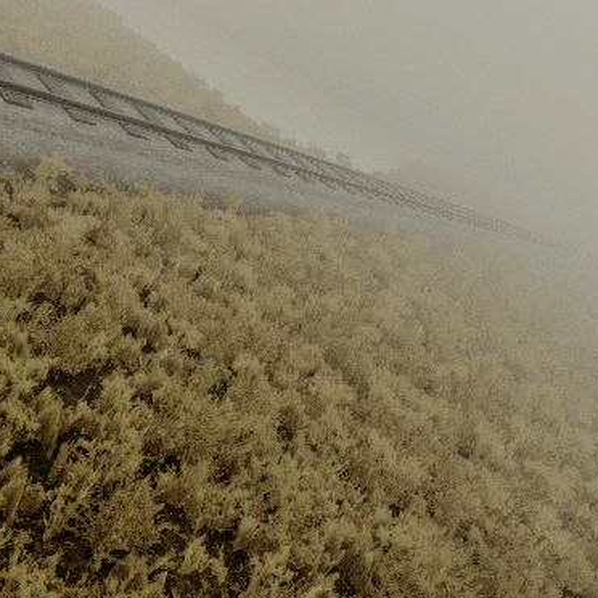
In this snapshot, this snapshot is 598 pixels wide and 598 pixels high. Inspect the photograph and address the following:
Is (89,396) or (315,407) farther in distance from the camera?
(315,407)

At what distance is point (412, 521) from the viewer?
563 cm

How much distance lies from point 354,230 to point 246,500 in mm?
9765

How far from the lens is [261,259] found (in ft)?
30.5

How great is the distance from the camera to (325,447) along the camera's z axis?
6128 mm

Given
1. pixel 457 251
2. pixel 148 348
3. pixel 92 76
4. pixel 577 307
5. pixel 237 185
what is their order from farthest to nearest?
pixel 577 307, pixel 457 251, pixel 92 76, pixel 237 185, pixel 148 348

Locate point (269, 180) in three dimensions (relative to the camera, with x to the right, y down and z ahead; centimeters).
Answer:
(-76, -305, 1281)

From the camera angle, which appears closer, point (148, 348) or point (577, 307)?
point (148, 348)

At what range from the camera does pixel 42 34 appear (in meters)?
13.9

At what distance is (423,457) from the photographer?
7.21m

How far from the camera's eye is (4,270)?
16.4 feet

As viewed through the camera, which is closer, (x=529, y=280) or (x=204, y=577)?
(x=204, y=577)

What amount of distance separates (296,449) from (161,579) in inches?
91.2

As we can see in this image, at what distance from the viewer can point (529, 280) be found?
2329cm

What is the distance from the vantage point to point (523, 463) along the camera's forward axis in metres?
8.15

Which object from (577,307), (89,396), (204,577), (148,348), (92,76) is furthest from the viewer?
(577,307)

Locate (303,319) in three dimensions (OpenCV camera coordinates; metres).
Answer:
(0.04, 0.25, 7.94)

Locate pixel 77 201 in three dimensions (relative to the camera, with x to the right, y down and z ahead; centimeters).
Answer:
(-316, -139, 695)

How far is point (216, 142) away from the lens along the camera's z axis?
11.9 meters

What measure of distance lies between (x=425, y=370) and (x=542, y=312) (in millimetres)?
10469

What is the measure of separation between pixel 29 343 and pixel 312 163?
1376 cm
